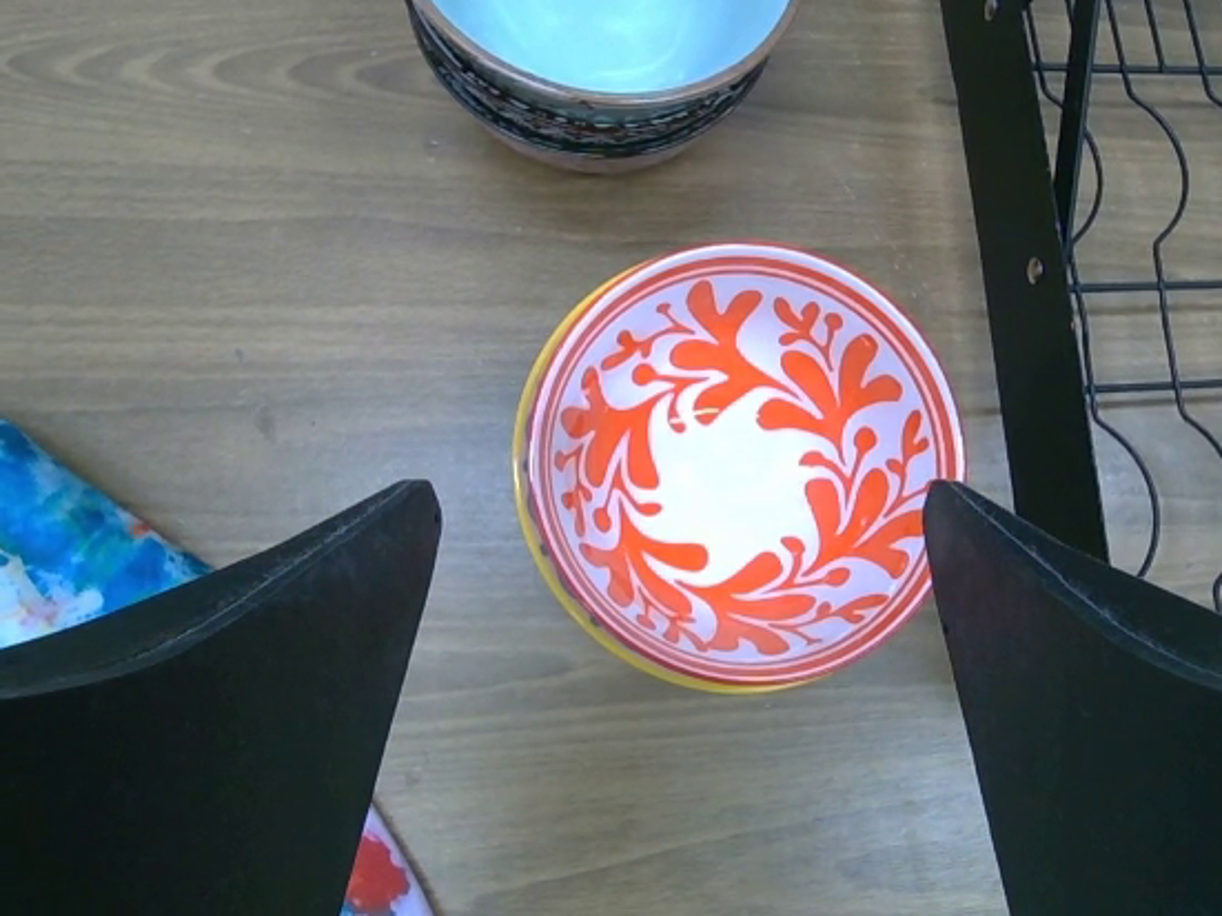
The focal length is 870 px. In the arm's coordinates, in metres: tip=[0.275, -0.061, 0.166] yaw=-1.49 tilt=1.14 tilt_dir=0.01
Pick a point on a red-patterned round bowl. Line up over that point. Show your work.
Red-patterned round bowl: at (741, 426)
Where the gripper would land: (641, 553)
Gap right in the image ~ 0.030 m
Gap up in the image ~ 0.040 m
Image right, in the arm's axes = (cos(yaw), sin(yaw)) = (cos(-1.49), sin(-1.49)) = (0.081, -0.997)
Image up, in the arm's axes = (-sin(yaw), cos(yaw)) = (0.997, 0.081)
Move = gap right * image right + gap up * image up = 0.030 * (0.081, -0.997) + 0.040 * (0.997, 0.081) = (0.042, -0.027) m
Target = tip + move = (0.275, -0.061) + (0.042, -0.027) = (0.317, -0.088) m
Length of the move = sqrt(0.042**2 + (-0.027)**2) = 0.050 m
Already lined up (within 0.02 m)? 0.050 >= 0.02, so no
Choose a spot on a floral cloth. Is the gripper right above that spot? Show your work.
Floral cloth: at (80, 560)
Where the gripper would land: (641, 553)
Gap right in the image ~ -0.160 m
Gap up in the image ~ -0.002 m
Image right, in the arm's axes = (cos(yaw), sin(yaw)) = (cos(-1.49), sin(-1.49)) = (0.081, -0.997)
Image up, in the arm's axes = (-sin(yaw), cos(yaw)) = (0.997, 0.081)
Move = gap right * image right + gap up * image up = -0.160 * (0.081, -0.997) + (-0.002) * (0.997, 0.081) = (-0.015, 0.159) m
Target = tip + move = (0.275, -0.061) + (-0.015, 0.159) = (0.260, 0.098) m
Length of the move = sqrt((-0.015)**2 + 0.159**2) = 0.160 m
Lined up (within 0.02 m)? 0.160 >= 0.02, so no
